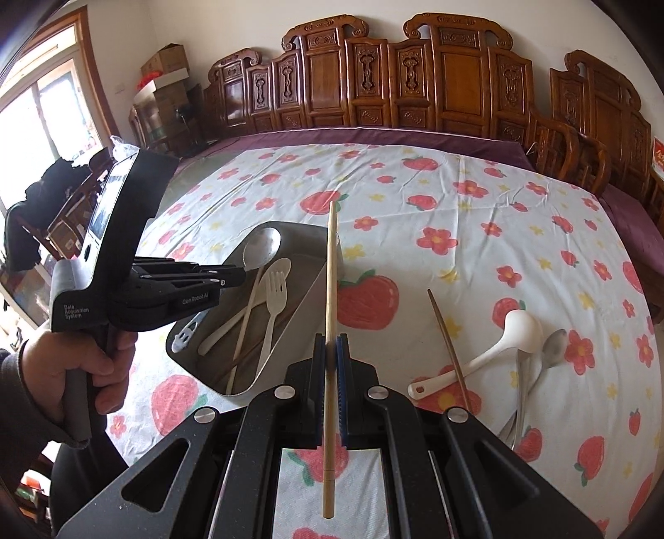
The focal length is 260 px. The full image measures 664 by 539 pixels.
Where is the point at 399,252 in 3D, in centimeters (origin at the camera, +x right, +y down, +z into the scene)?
(8.8, -3.6, 32.0)

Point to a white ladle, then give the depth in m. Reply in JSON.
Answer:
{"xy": [491, 353], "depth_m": 0.200}

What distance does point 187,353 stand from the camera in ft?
0.780

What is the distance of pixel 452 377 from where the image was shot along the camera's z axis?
0.657ft

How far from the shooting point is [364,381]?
8.8 cm

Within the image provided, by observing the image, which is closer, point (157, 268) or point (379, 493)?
point (379, 493)

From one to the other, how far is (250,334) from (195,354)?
0.071 m

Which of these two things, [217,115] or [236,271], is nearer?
[236,271]

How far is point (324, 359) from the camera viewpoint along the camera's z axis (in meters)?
0.103

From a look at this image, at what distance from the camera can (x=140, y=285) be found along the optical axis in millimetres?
115

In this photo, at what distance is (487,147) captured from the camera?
0.785m

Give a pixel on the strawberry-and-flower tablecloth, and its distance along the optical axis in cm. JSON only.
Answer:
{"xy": [477, 199], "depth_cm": 37.6}

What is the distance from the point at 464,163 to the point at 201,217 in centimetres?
59.1

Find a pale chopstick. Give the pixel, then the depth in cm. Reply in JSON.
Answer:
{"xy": [330, 332], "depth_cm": 12.8}

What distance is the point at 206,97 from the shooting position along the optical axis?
4.620 feet

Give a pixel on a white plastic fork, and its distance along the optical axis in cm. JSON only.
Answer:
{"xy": [275, 299], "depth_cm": 28.1}

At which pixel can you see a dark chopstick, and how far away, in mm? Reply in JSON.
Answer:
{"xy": [449, 348], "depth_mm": 221}

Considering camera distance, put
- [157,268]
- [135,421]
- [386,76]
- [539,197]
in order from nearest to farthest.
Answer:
[157,268], [135,421], [539,197], [386,76]

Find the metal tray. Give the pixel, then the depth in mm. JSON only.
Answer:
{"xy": [316, 286], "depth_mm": 237}

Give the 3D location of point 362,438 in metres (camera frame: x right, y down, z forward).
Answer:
(0.010, 0.047, 0.065)

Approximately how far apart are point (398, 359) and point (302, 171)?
1.549 feet

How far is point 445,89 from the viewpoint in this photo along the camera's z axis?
2.736ft

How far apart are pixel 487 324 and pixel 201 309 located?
0.261 metres
